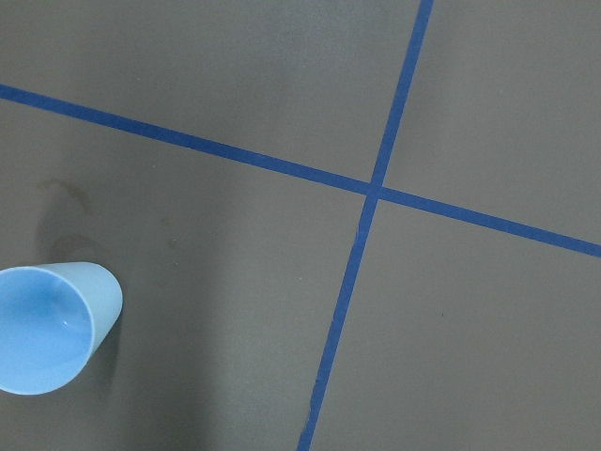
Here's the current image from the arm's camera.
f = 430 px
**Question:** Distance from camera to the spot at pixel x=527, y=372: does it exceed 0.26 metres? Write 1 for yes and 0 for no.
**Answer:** 1

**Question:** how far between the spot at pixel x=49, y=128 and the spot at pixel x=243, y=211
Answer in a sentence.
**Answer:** In the real scene, the spot at pixel x=49, y=128 and the spot at pixel x=243, y=211 are separated by 0.157 metres, point to point.

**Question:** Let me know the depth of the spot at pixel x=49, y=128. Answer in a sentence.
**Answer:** From the viewpoint of this photo, the spot at pixel x=49, y=128 is 0.323 metres away.

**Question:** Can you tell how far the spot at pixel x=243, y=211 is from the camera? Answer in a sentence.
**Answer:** Along the camera's viewing axis, the spot at pixel x=243, y=211 is 0.338 metres out.

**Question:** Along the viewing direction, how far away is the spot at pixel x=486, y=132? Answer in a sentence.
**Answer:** The image puts the spot at pixel x=486, y=132 at a depth of 0.347 metres.

